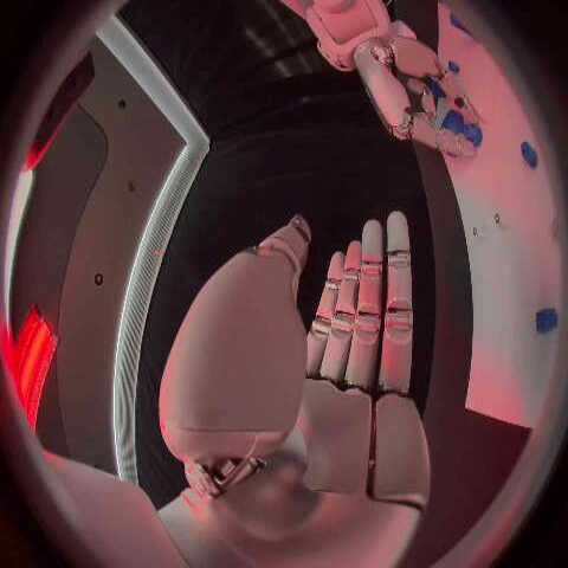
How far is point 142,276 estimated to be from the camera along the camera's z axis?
39.53 inches

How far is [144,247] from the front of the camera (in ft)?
3.334

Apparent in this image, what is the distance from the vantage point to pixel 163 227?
110.2 centimetres

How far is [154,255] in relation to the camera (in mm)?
1051

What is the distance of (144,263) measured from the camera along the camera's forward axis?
3.341 feet

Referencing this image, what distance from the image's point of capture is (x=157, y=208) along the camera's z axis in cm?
107.7
